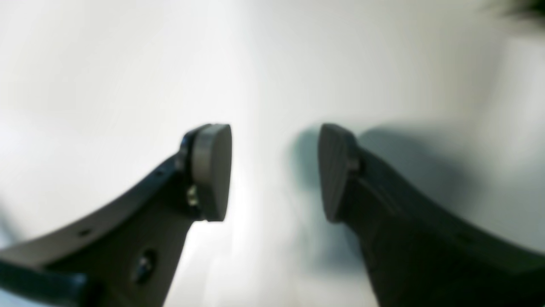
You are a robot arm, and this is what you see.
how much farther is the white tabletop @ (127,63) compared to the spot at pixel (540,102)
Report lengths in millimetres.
62
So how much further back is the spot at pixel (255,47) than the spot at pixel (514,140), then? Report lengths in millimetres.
46
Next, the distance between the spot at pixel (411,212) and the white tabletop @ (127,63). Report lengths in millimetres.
235
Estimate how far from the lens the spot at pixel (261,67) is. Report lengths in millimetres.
179
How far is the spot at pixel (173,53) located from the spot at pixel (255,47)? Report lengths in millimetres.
71
